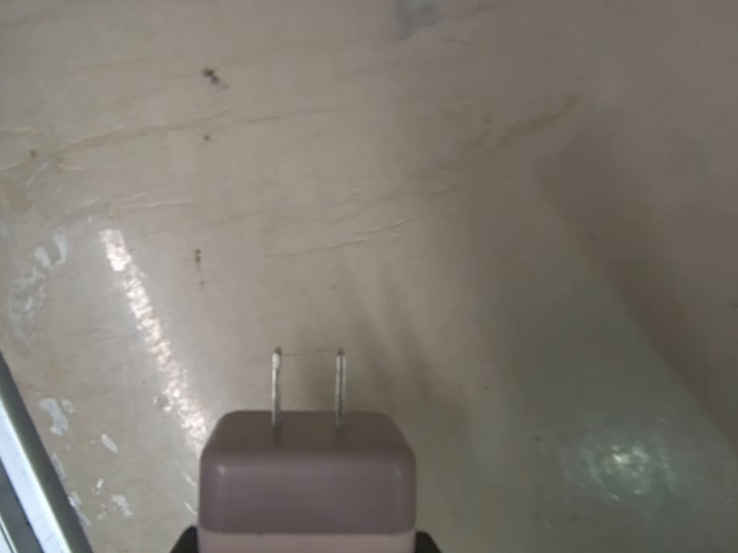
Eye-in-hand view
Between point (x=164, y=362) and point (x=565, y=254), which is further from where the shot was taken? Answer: Point (x=565, y=254)
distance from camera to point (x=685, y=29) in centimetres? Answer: 17.5 cm
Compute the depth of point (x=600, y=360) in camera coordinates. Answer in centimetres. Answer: 16.3 cm
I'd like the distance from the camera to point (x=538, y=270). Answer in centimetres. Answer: 16.2 cm
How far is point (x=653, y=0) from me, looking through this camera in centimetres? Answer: 17.4 cm
